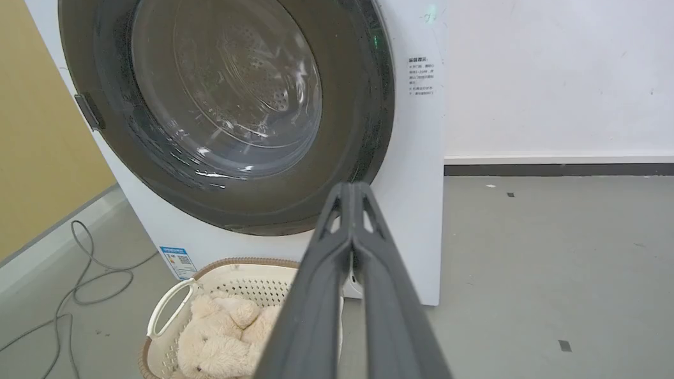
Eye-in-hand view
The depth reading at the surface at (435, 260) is 0.546 m.
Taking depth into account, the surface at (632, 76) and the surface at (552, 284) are 0.590 m apart.
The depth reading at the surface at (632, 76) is 0.745 m.
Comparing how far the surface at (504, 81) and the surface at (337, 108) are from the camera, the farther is the surface at (504, 81).
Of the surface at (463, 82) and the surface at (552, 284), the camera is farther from the surface at (463, 82).
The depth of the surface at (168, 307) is 0.574 m.
